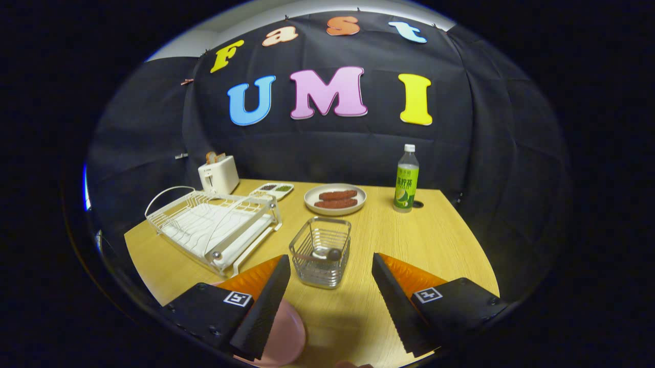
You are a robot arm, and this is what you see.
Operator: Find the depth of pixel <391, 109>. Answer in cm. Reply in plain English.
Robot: About 60.4 cm from the camera.
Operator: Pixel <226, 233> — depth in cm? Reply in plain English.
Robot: Depth: 37.2 cm.
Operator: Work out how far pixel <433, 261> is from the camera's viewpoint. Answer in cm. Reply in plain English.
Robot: It's 25.2 cm away.
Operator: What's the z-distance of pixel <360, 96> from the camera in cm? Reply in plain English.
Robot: It's 60.2 cm away.
